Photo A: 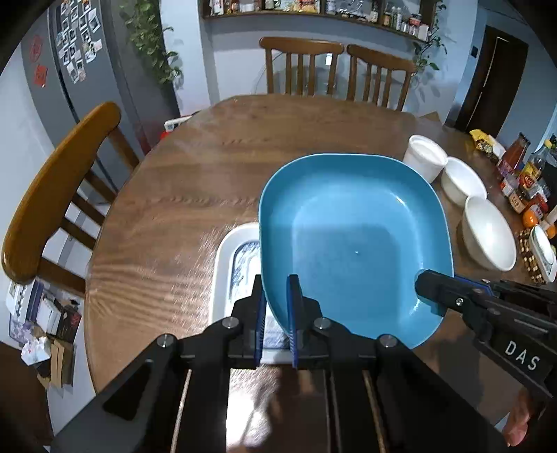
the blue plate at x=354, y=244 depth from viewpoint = 13.8 cm
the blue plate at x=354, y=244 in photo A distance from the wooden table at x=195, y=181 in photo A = 27.1 cm
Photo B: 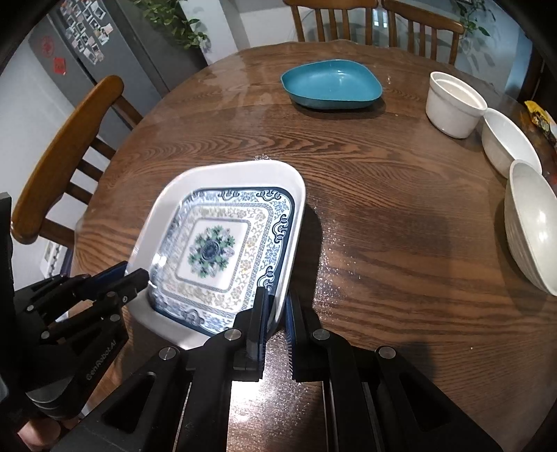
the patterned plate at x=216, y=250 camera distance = 15.4 cm
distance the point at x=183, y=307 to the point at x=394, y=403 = 14.4 cm
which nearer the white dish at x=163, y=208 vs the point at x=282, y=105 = The white dish at x=163, y=208
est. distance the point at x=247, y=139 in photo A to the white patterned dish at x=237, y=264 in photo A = 26.2 cm
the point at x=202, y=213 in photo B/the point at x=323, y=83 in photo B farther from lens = The point at x=323, y=83 in photo B
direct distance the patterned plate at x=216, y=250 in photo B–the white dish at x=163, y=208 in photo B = 7.7 cm
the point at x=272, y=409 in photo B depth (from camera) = 12.1 cm
